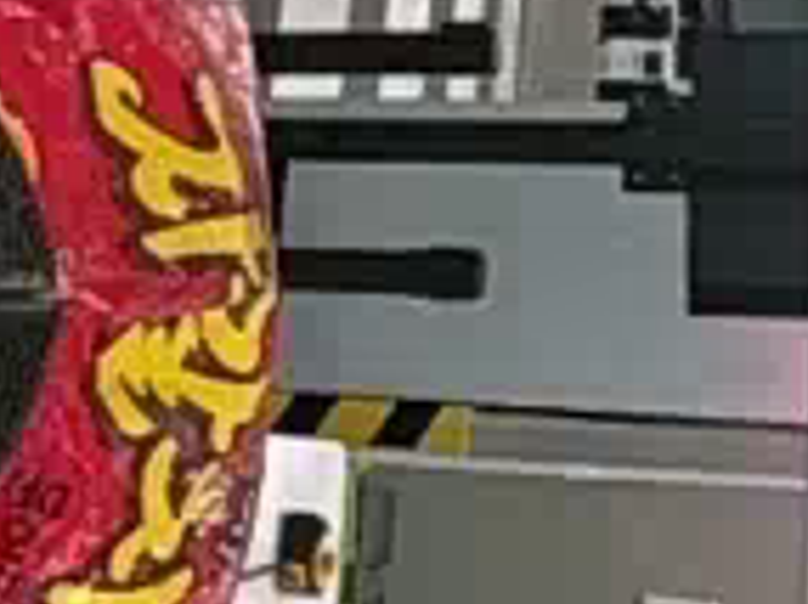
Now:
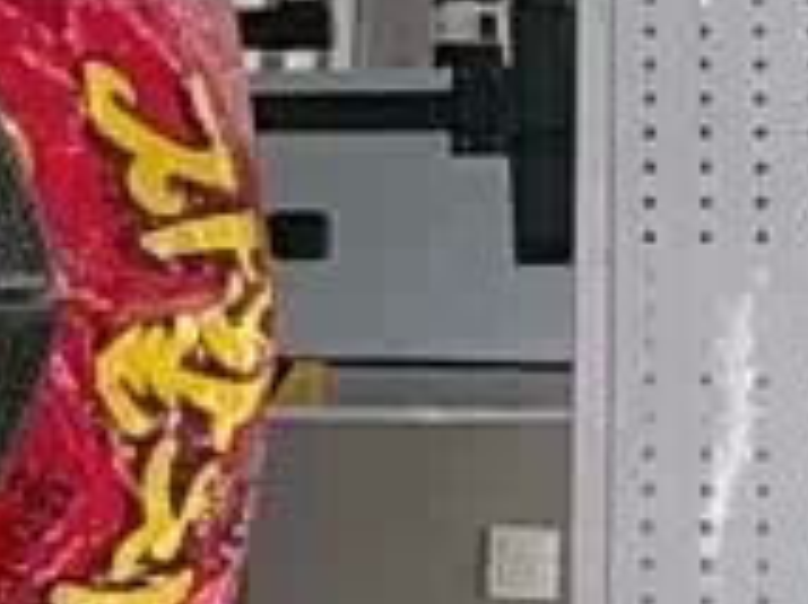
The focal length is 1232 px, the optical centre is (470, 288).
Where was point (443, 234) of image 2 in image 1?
[609, 276]
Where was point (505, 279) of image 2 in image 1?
[676, 328]
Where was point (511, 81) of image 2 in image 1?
[692, 115]
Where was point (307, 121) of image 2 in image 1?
[466, 151]
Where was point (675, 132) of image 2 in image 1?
out of view
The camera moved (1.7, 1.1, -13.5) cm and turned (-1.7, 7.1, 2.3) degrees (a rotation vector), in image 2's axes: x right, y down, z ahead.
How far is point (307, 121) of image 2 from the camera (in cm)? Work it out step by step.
Match in image 1: (466, 151)
Lens distortion: small
Corrected for the turn = (466, 151) rotated by (1.7, -7.1, -2.3) degrees = (306, 116)
Shift in y = 116 - 121 = -5 px, too small to triangulate
Depth: about 151.7 cm
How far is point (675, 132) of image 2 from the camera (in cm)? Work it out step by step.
Match in image 1: out of view, so can't triangulate
Depth: about 55.5 cm
